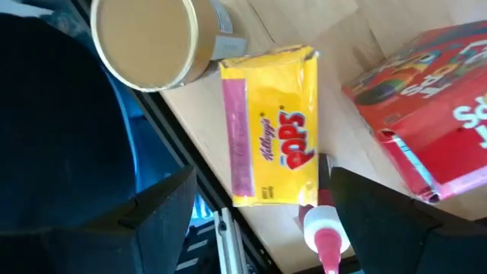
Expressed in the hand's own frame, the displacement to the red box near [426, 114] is 2.3 inches to the right, 1.2 inches up and 0.3 inches back.
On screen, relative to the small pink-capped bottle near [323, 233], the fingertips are higher.
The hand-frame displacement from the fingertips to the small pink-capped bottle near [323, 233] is 1.4 inches to the right, 1.7 inches down and 0.6 inches forward.
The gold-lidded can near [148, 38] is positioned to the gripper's left.
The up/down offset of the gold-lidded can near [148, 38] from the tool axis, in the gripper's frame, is 2.3 inches up.
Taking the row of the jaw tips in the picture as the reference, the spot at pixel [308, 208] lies below it.
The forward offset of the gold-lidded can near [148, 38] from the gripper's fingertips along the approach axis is 1.3 inches.
